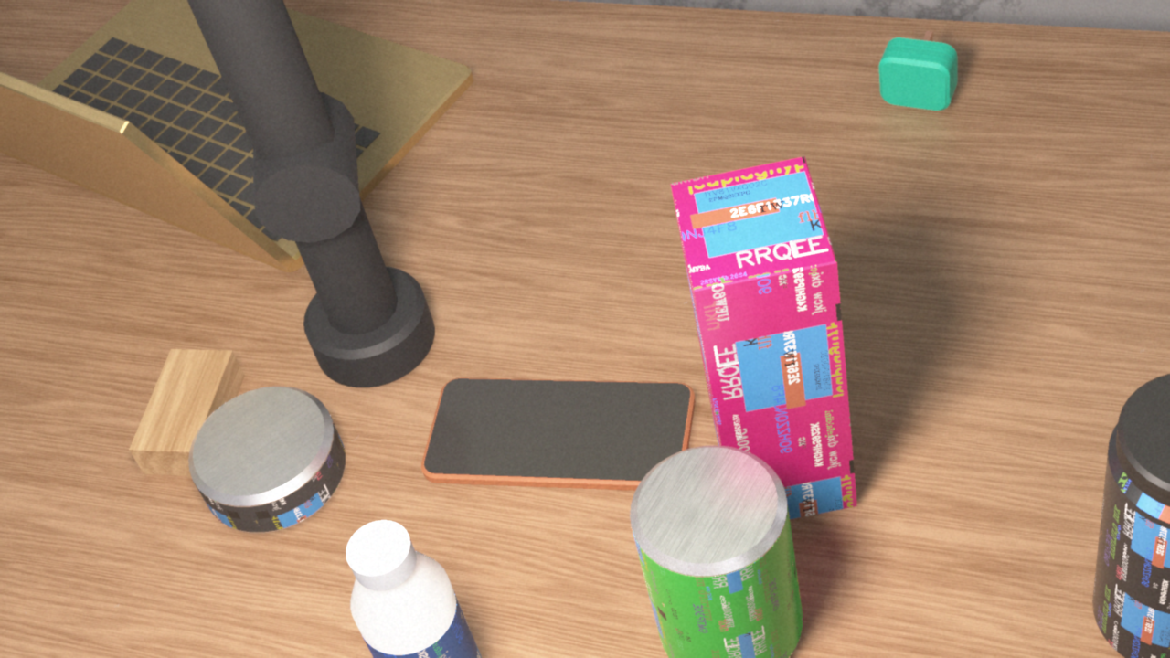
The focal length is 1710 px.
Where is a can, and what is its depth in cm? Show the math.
Pixel: (267, 459)
Opposite edges: (199, 490), (336, 428)
Size in the image = √((336 − 199)² + (490 − 428)²) = 150 px
True size ≈ 8.3 cm
Distance = focal length × true size / size in the image = 1710 × 8.3 / 150 = 94.6 cm
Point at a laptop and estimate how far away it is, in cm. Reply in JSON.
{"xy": [202, 122], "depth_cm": 119.9}
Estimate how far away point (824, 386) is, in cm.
83.6
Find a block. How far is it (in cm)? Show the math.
Pixel: (183, 407)
Opposite edges: (161, 474), (213, 350)
Size in the image = √((213 − 161)² + (474 − 350)²) = 134 px
True size ≈ 8.2 cm
Distance = focal length × true size / size in the image = 1710 × 8.2 / 134 = 104.6 cm
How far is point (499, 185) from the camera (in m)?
1.125
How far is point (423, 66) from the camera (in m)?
1.201
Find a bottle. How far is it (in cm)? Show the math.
Pixel: (404, 598)
Opposite edges: (355, 619), (449, 580)
Size in the image = √((449 − 355)² + (619 − 580)²) = 102 px
True size ≈ 4.8 cm
Distance = focal length × true size / size in the image = 1710 × 4.8 / 102 = 80.5 cm
